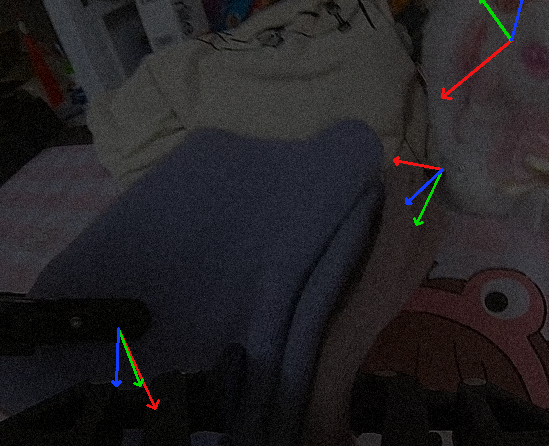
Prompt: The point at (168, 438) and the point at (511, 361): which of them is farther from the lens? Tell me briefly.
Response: My answer is the point at (511, 361).

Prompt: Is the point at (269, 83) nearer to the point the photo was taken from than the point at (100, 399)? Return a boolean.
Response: false

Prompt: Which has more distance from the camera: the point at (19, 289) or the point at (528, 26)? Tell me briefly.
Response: The more distant is the point at (19, 289).

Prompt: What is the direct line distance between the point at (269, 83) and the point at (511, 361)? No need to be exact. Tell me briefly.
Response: approx 0.26 meters

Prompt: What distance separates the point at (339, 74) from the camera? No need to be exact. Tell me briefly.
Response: It's about 0.29 meters away.

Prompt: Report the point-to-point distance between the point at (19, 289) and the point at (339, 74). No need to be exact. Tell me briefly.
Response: About 0.32 meters.

